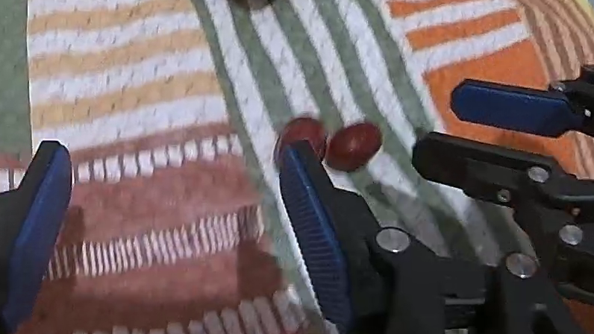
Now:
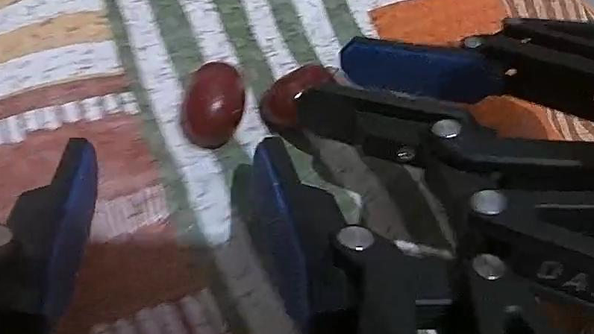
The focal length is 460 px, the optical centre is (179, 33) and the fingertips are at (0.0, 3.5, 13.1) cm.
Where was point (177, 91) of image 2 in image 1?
[272, 136]
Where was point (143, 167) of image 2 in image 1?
[246, 194]
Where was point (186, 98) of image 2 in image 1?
[279, 143]
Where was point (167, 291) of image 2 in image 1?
[262, 288]
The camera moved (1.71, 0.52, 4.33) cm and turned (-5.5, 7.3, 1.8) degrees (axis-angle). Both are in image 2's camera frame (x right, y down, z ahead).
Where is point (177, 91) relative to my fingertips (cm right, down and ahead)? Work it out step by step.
Same point in image 1: (272, 136)
Lens distortion: too large to triangulate
Estimated depth ~ 15.7 cm
Right of the camera = (x - centre x) * depth / focal length = (177 - 179) * 15.7 / 460 = -0.1 cm
Down from the camera = (y - centre y) * depth / focal length = (91 - 33) * 15.7 / 460 = 2.0 cm
From the fingertips = (right, down, depth) - fingertips = (-0.1, 2.0, 15.7) - (0.0, 3.5, 13.1) = (-0.1, -1.5, 2.6) cm
Between the fingers? no
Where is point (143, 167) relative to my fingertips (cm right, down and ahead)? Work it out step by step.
Same point in image 1: (246, 194)
Lens distortion: too large to triangulate
Estimated depth ~ 13.9 cm
Right of the camera ~ -1.1 cm
Down from the camera ~ 4.2 cm
From the fingertips = (right, down, depth) - fingertips = (-1.1, 4.2, 13.9) - (0.0, 3.5, 13.1) = (-1.1, 0.7, 0.8) cm
Between the fingers? maybe
